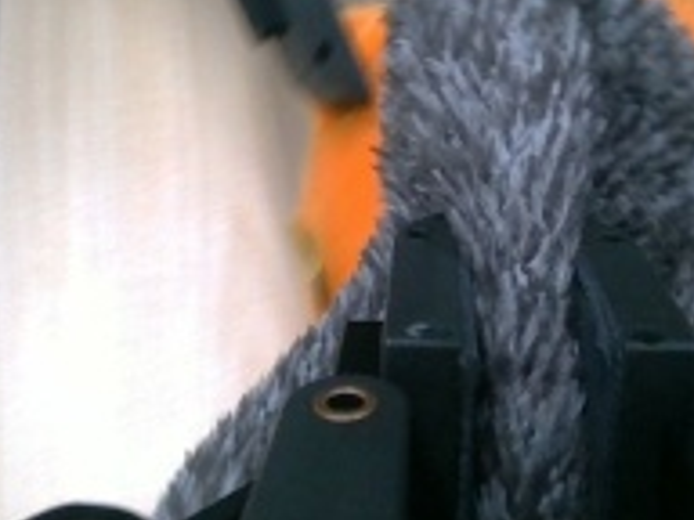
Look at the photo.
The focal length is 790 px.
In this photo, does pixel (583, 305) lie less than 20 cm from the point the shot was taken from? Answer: yep
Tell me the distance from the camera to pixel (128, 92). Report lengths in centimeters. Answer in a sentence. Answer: Relative to the camera, pixel (128, 92) sits at a depth of 24.9 cm.
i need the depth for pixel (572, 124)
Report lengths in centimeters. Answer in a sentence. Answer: The z-distance from the camera to pixel (572, 124) is 9.1 cm.
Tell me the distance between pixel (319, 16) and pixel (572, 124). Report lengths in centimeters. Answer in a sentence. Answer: In the real scene, pixel (319, 16) and pixel (572, 124) are separated by 6.2 cm, point to point.
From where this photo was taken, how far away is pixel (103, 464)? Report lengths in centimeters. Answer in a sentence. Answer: The camera depth at pixel (103, 464) is 19.8 cm.
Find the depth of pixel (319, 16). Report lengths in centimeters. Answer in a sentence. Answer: The image puts pixel (319, 16) at a depth of 13.7 cm.
